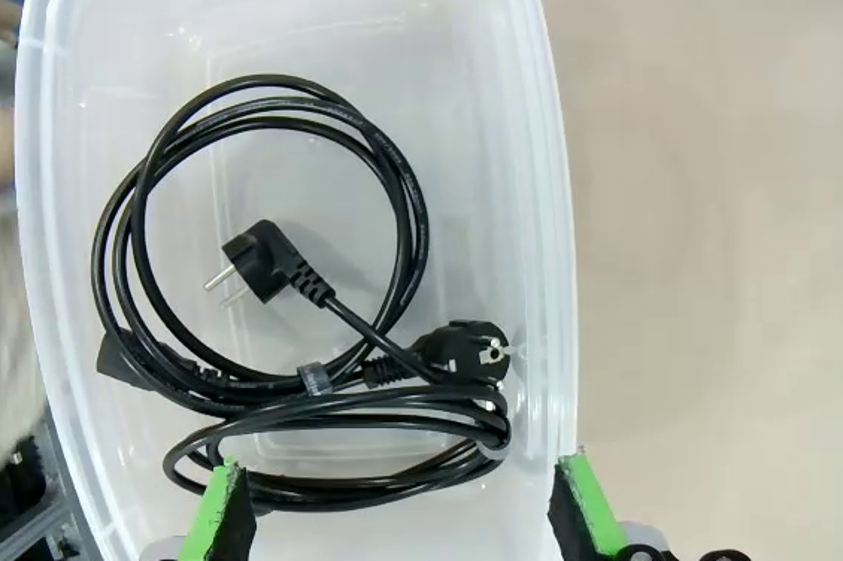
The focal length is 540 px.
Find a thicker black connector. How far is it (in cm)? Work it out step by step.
Location: (263, 255)
Endpoints: (254, 293), (299, 253)
Size in the image = √((299 - 254)² + (293 - 253)²) = 60 px
True size ≈ 3.0 cm
Distance from the camera = focal length · true size / size in the image = 540 · 3.0 / 60 = 27.0 cm
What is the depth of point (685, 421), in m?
0.290
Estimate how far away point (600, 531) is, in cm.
10.9
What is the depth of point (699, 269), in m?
0.271
